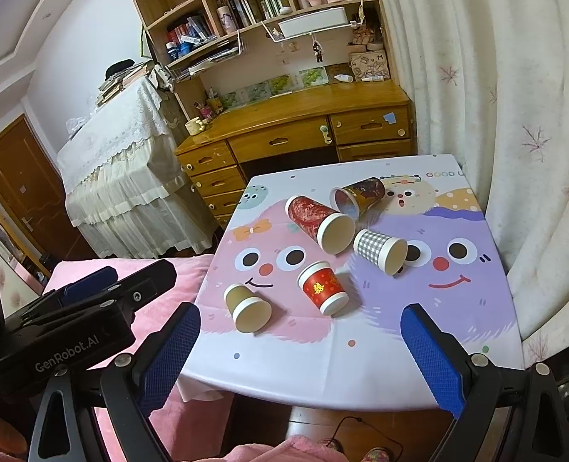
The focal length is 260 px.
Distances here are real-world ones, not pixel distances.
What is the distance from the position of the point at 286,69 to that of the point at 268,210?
153.3 centimetres

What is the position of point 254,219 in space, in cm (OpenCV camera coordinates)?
(-9.4, -3.5, 79.1)

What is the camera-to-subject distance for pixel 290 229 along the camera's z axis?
71.6 centimetres

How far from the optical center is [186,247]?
6.608ft

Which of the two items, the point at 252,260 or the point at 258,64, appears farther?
the point at 258,64

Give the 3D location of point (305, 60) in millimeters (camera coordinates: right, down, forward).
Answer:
(149, -1321, 1667)

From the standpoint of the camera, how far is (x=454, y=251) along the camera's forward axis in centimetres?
51.7

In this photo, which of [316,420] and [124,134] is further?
[124,134]

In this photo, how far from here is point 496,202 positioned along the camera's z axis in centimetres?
47.4

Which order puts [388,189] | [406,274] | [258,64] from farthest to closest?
[258,64]
[388,189]
[406,274]

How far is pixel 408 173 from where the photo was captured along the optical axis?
772 millimetres

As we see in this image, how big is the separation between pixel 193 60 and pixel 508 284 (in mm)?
2106

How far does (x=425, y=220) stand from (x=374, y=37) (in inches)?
60.95

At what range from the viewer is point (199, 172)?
1693 mm

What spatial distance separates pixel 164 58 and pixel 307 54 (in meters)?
1.08

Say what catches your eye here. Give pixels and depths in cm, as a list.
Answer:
- pink bedding (190, 276): 88.2 cm
- tan cup (247, 307): 48.6 cm
- checked cup (380, 251): 49.1 cm
- red cup (323, 287): 47.7 cm
- tall patterned cup (320, 224): 59.6 cm
- dark cup (359, 197): 64.5 cm

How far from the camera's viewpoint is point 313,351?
17.92 inches

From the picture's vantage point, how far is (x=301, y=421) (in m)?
0.94
